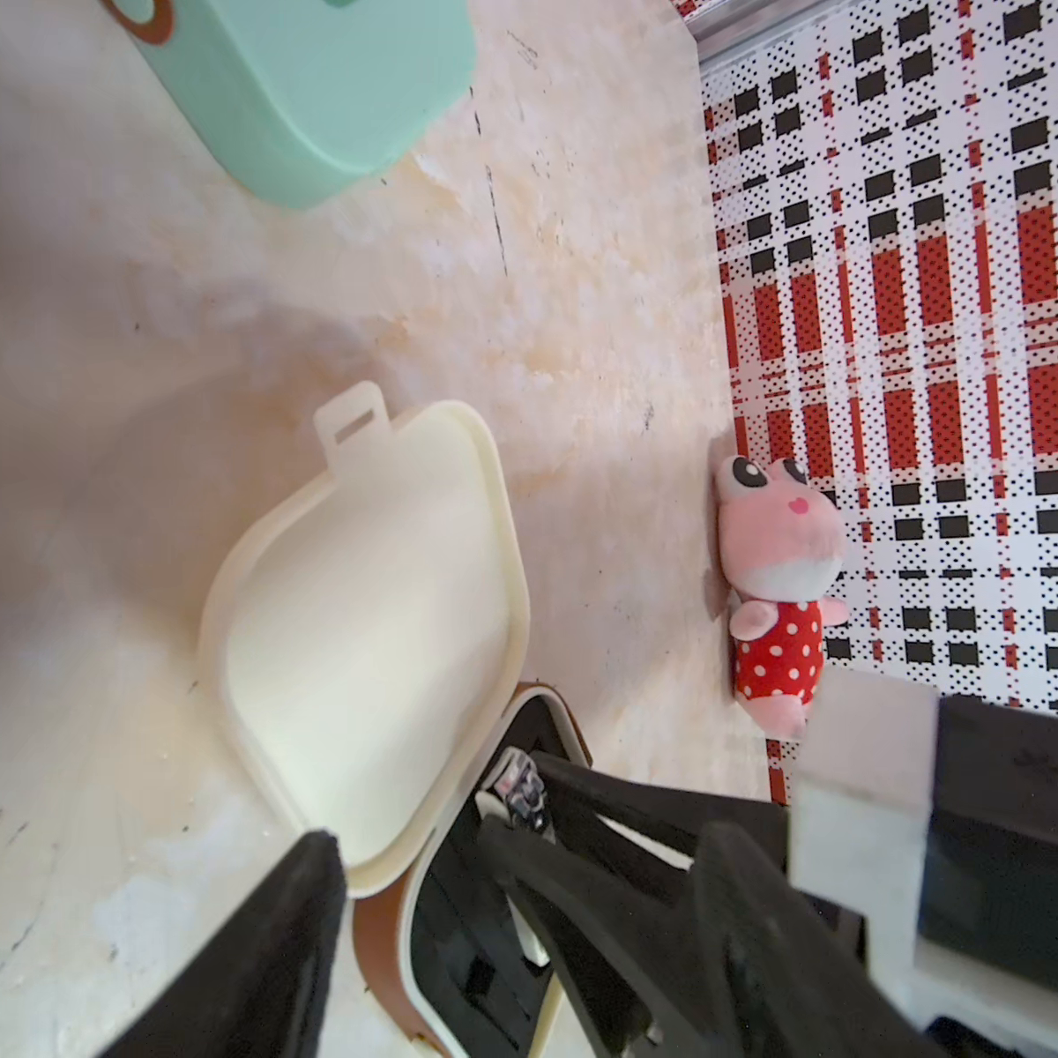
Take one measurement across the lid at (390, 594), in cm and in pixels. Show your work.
True span ~ 12.4 cm
Endpoints: (266, 796), (490, 433)
Apparent span = sqrt((490 - 266)**2 + (796 - 433)**2) = 427 px
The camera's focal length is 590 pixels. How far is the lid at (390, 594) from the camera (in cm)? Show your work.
Depth = focal length * true span / apparent span = 590 * 12.4 / 427 = 17.1 cm
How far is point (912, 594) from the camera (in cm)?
55.2
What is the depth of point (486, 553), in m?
0.215
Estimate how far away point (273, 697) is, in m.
0.146
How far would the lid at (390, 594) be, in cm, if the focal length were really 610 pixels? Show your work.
Depth = focal length * true span / apparent span = 610 * 12.4 / 427 = 17.7 cm
